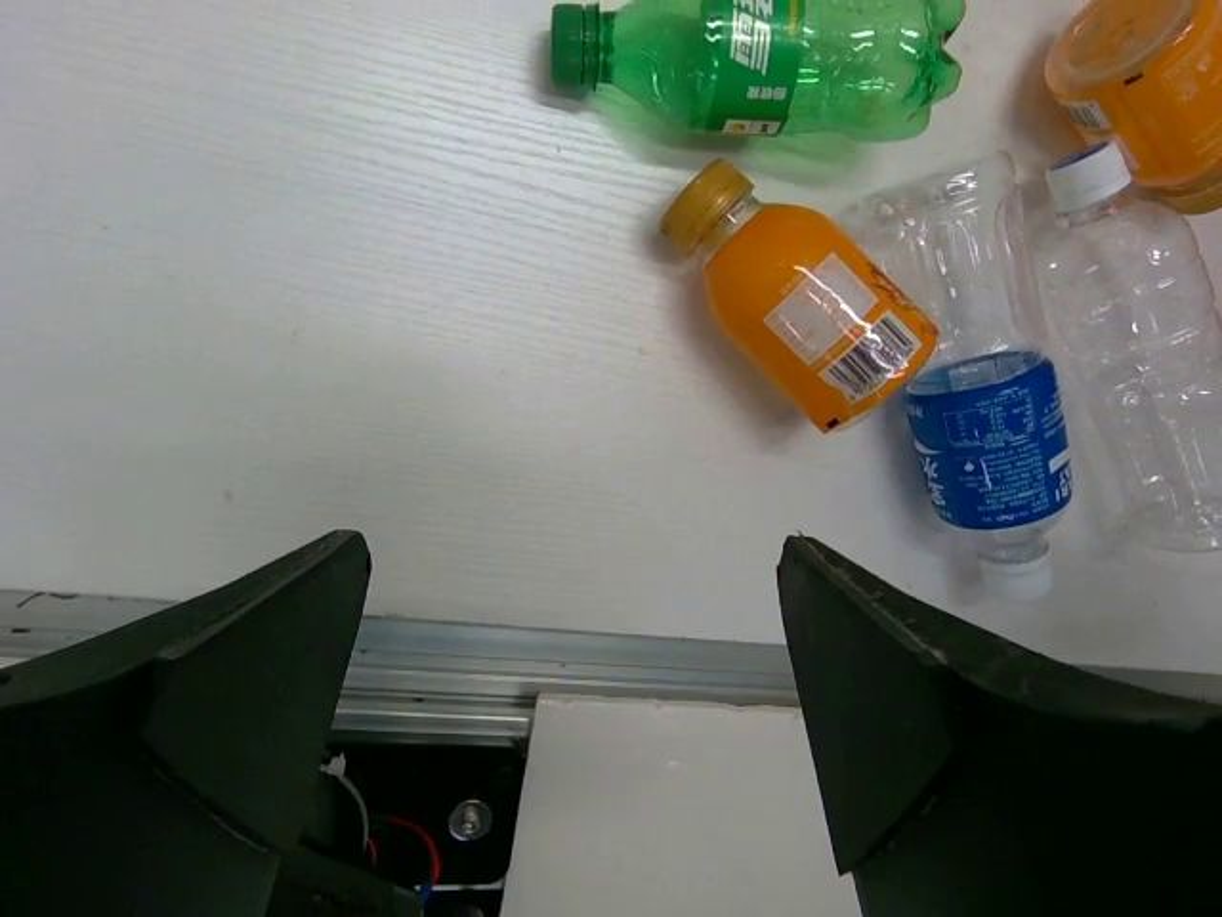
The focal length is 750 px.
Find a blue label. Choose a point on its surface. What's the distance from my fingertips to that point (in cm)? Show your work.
Where the fingertips would meet: at (569, 550), depth ~ 14.9 cm
Blue label: at (990, 444), depth ~ 32.9 cm
Ahead = object depth - fingertip depth = 32.9 - 14.9 = 18.0 cm
Right of the fingertips ~ 17.9 cm
Down from the fingertips ~ -2.6 cm
Distance = sqrt(ahead**2 + right**2 + down**2) = sqrt(18.0**2 + 17.9**2 + (-2.6)**2) = 25.5 cm
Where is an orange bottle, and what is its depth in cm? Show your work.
Position in the image: (799, 297)
Edges: (687, 186), (894, 393)
Size in the image = sqrt((894 - 687)**2 + (393 - 186)**2) = 293 px
Actual size ~ 12.0 cm
Depth = focal length * actual size / size in the image = 750 * 12.0 / 293 = 30.7 cm
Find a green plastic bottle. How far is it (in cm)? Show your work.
Position in the image: (854, 67)
Edges: (552, 70), (959, 70)
Size in the image = 959 - 552 = 407 px
Actual size ~ 17.0 cm
Depth = focal length * actual size / size in the image = 750 * 17.0 / 407 = 31.3 cm
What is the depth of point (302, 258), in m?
0.298
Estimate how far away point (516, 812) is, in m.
0.351
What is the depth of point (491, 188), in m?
0.311
